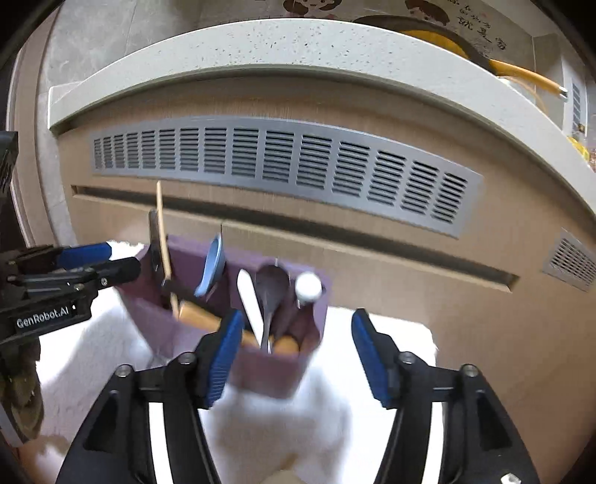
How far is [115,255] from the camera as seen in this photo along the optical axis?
0.320 m

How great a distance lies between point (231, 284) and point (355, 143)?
17.9cm

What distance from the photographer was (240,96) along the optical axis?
19.3 centimetres

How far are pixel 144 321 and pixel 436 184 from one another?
1.011 feet

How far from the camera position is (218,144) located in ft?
0.739

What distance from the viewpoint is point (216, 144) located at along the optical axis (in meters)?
0.228

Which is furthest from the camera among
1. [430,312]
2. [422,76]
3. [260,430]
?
[430,312]

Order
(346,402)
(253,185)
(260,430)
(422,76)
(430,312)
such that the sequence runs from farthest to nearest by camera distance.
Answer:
(430,312), (253,185), (346,402), (260,430), (422,76)

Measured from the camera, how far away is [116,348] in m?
0.195

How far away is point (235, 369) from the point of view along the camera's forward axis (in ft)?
0.537

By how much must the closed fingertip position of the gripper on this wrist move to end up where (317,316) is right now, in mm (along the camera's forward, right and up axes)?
(33, 14, -10)

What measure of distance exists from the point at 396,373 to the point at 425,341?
258 mm

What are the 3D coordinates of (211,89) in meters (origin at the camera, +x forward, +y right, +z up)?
(0.191, -0.094, 0.179)

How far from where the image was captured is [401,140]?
185 mm

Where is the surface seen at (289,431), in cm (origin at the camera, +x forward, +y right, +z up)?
(16.7, -0.7, -16.7)

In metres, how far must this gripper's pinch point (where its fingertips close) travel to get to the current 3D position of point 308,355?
0.031

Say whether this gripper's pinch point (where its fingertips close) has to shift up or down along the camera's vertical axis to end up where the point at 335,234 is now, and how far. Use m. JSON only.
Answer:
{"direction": "up", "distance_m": 0.058}

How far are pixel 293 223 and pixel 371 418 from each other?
0.236 meters

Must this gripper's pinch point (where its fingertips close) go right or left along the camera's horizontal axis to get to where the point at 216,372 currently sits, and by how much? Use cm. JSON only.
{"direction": "left", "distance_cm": 3.1}

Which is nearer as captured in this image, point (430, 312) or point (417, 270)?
point (417, 270)

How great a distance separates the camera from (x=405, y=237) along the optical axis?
237 millimetres

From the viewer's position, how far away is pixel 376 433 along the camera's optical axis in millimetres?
165

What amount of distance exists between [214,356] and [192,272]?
0.528ft

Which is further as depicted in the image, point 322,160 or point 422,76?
point 322,160

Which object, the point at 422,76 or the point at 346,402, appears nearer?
the point at 422,76

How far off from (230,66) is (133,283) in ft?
0.750

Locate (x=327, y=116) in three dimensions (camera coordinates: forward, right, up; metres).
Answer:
(0.191, 0.030, 0.131)
